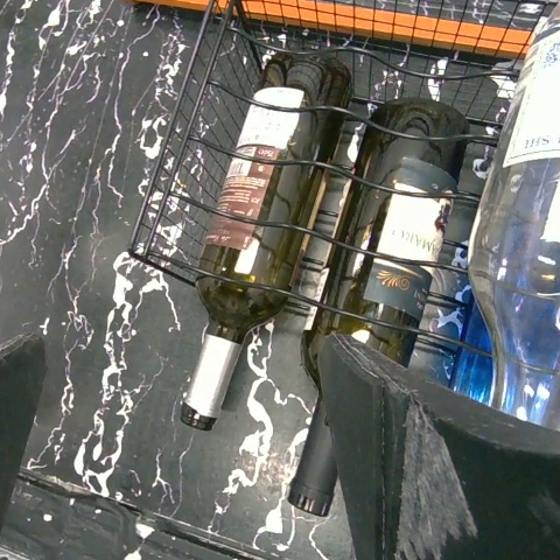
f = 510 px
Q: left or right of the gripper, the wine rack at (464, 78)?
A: Right, I think.
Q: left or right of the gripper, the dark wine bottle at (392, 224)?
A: Right, I think.
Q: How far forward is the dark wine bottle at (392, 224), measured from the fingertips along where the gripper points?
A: Still 15.9 cm.
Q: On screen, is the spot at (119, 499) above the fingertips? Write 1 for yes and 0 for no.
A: 0.
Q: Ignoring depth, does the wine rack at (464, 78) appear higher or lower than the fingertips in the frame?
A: In the frame, the wine rack at (464, 78) appears higher than the fingertips.
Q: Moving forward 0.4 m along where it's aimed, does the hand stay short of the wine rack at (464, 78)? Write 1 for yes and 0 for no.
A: 0
